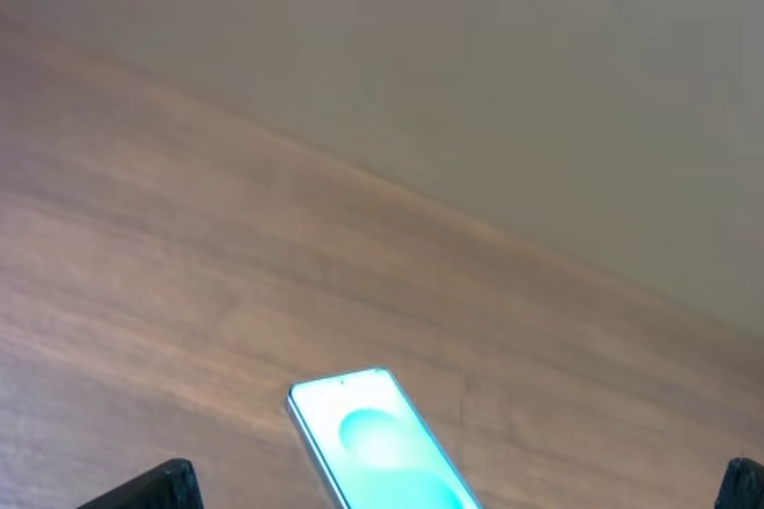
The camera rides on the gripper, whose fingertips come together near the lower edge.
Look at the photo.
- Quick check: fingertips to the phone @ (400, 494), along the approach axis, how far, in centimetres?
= 13.0
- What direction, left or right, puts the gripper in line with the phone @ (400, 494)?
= left
